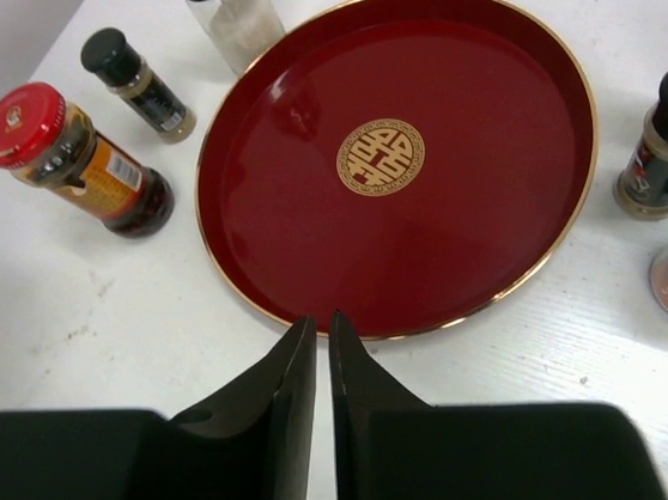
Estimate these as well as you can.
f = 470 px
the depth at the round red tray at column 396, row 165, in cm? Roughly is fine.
36 cm.
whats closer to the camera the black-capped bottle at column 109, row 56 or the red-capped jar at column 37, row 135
The red-capped jar.
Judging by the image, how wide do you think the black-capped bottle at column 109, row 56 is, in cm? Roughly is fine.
3 cm.
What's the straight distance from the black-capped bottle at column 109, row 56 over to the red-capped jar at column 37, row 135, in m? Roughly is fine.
0.10 m.
